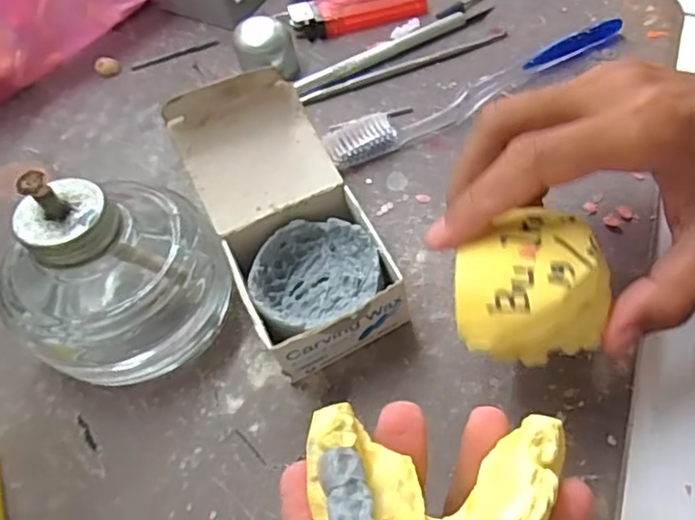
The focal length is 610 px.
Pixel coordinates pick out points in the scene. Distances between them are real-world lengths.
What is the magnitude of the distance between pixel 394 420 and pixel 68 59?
302mm

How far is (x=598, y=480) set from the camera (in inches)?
8.36

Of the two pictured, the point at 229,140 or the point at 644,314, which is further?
the point at 229,140

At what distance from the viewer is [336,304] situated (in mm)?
246

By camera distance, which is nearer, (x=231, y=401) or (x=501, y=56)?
(x=231, y=401)

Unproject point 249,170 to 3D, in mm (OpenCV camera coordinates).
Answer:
(-37, -37, 258)

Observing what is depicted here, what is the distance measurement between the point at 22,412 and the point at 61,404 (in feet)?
0.045

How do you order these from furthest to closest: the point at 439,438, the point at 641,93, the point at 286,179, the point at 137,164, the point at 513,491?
the point at 137,164, the point at 286,179, the point at 439,438, the point at 641,93, the point at 513,491

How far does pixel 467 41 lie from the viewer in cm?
33.9

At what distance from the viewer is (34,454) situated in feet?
0.832

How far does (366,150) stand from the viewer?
29.8 centimetres

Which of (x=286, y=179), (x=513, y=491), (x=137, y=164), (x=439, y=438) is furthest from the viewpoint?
(x=137, y=164)

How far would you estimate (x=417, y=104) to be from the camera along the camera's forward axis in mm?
320

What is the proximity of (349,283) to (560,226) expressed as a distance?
8.8cm

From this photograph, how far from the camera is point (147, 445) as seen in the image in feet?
0.816

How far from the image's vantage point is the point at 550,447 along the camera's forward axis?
15.3 centimetres

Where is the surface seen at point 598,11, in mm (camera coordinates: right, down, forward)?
(155, -153, 343)

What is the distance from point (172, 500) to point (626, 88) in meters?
0.216

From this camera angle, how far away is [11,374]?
272 millimetres

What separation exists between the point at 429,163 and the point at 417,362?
0.340 feet

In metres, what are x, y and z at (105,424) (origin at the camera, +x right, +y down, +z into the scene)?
(-0.087, 0.061, 0.255)

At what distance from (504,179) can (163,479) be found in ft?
0.536

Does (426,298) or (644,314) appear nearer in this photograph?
(644,314)
